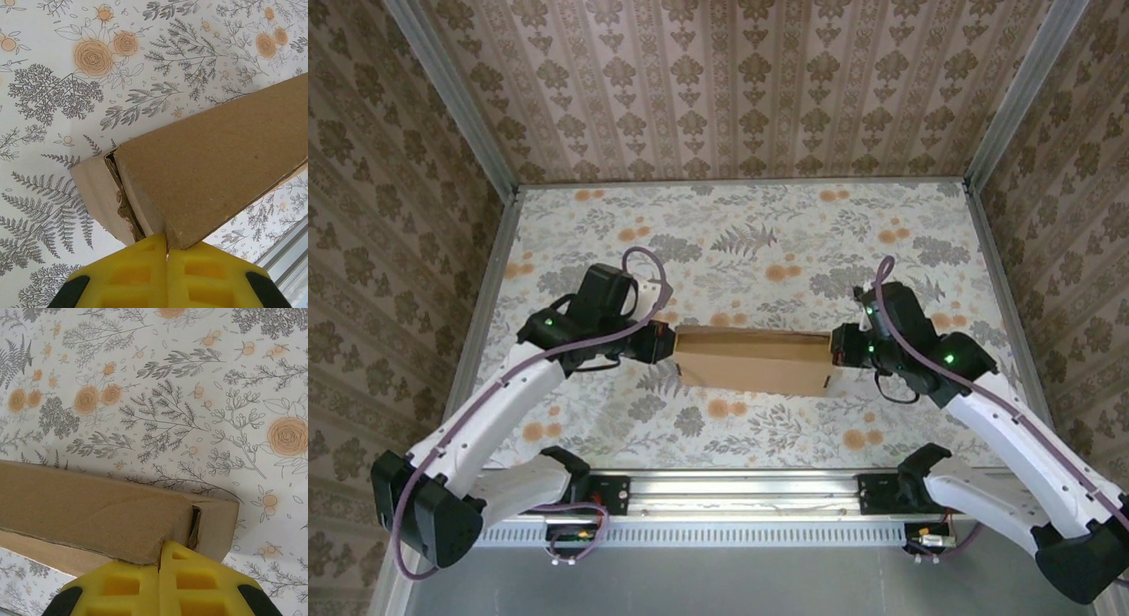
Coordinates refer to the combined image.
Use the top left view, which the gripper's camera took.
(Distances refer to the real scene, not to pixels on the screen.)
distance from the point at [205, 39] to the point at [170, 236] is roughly 30.5 cm
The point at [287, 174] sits 10.6 cm from the camera.
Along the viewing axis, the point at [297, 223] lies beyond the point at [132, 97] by 7.9 cm.
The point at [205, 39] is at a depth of 32.4 cm.
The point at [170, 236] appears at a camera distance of 8.4 cm.
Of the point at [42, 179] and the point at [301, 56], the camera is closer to the point at [42, 179].
